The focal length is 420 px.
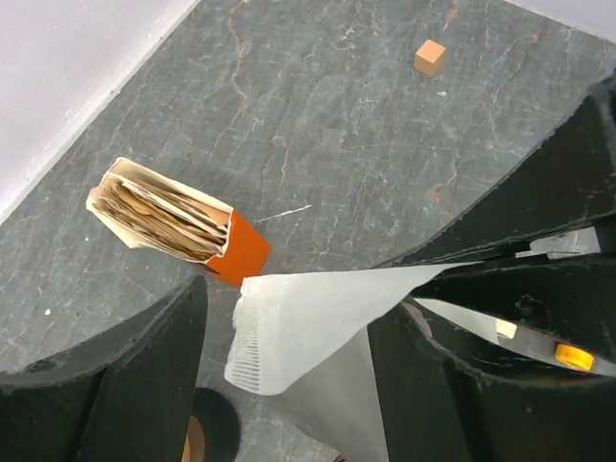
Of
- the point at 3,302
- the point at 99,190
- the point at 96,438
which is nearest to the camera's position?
the point at 96,438

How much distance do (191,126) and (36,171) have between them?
0.747 feet

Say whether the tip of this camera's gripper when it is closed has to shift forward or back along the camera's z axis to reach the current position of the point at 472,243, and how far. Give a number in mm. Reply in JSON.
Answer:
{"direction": "back", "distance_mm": 32}

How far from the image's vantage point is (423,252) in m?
0.137

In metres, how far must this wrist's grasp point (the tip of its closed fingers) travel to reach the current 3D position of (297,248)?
0.312

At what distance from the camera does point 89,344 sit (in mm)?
86

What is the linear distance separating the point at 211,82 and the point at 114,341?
52.1cm

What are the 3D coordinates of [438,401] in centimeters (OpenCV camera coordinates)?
(2.3, 3.1, 7.6)

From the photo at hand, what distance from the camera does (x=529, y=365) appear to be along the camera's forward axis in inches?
2.93

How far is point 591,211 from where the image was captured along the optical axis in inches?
2.98

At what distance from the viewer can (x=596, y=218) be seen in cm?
7.5

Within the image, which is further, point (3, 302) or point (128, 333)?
point (3, 302)

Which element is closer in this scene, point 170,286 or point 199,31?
point 170,286

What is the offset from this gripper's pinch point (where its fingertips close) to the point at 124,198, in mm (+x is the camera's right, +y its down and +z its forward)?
(-157, -48, 218)

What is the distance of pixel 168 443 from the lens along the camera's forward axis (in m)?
0.098

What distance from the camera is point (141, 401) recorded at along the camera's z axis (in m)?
0.080

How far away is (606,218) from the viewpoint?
0.251 feet

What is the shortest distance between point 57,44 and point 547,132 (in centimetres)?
58.3

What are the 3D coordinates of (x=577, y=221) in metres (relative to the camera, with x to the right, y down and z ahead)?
(0.051, -0.002, 0.081)

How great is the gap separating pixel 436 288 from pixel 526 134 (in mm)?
398

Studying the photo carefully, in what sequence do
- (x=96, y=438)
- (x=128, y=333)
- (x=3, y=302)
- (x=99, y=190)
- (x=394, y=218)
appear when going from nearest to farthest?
(x=96, y=438)
(x=128, y=333)
(x=99, y=190)
(x=394, y=218)
(x=3, y=302)

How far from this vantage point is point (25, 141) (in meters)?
0.532

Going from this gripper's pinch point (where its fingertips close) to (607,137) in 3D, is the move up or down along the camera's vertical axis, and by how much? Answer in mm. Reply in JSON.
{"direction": "up", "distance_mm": 34}

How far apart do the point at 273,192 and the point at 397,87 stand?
196mm

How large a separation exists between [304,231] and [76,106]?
1.228 ft

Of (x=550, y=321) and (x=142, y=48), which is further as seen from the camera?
(x=142, y=48)

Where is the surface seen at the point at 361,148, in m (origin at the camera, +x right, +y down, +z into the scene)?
(0.061, -0.095, 0.485)
